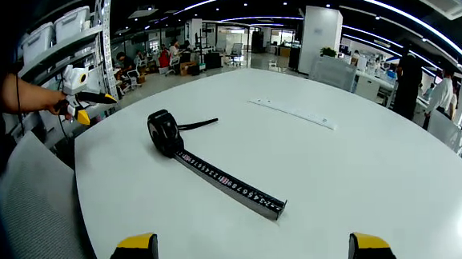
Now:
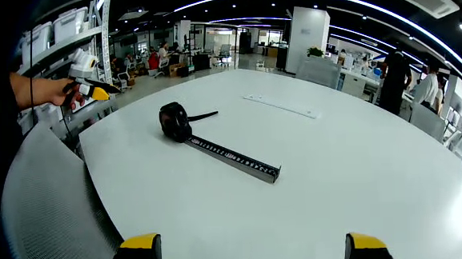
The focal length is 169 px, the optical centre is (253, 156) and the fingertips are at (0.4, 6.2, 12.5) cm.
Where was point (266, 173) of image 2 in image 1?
[268, 208]
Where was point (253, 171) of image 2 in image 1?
[252, 203]
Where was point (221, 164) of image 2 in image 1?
[213, 190]
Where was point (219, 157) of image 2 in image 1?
[212, 180]
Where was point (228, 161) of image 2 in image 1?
[222, 187]
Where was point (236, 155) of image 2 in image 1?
[232, 180]
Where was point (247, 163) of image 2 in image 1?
[244, 192]
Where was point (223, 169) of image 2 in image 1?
[216, 196]
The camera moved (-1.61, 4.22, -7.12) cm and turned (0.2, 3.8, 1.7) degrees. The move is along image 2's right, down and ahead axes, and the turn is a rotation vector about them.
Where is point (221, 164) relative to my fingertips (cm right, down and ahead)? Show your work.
In image 1: (213, 190)
Lens distortion: small
Corrected for the turn = (213, 190) rotated by (-0.2, -3.8, -1.7) degrees = (202, 193)
Parallax in y = 193 - 164 = 29 px
Pixels from centre = 193 - 156 = 37 px
Depth = (focal length * move down - pixels from centre * move ahead) / parallax = (169 * 4.22 - 37 * (-7.12)) / 29 = (713.18 - (-263.44)) / 29 = 976.62 / 29 = 33.7 cm
Right of the camera ~ -6.6 cm
Down from the camera ~ 1.5 cm
Offset = (right, down, depth) - fingertips = (-6.6, 1.5, 33.7) - (0.4, 6.2, 12.5) = (-7.0, -4.7, 21.2) cm
Between the fingers? no
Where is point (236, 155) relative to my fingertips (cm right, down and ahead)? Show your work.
In image 1: (232, 180)
Lens distortion: small
Corrected for the turn = (232, 180) rotated by (-0.2, -3.8, -1.7) degrees = (221, 182)
Parallax in y = 182 - 155 = 27 px
Pixels from centre = 182 - 156 = 26 px
Depth = (focal length * move down - pixels from centre * move ahead) / parallax = (169 * 4.22 - 26 * (-7.12)) / 27 = (713.18 - (-185.12)) / 27 = 898.3 / 27 = 33.3 cm
Right of the camera = (x - centre x) * depth / focal length = (236 - 253) * 33.3 / 169 = -3.3 cm
Down from the camera = (y - centre y) * depth / focal length = (155 - 156) * 33.3 / 169 = -0.2 cm
Offset = (right, down, depth) - fingertips = (-3.3, -0.2, 33.3) - (0.4, 6.2, 12.5) = (-3.7, -6.4, 20.8) cm
Between the fingers? no
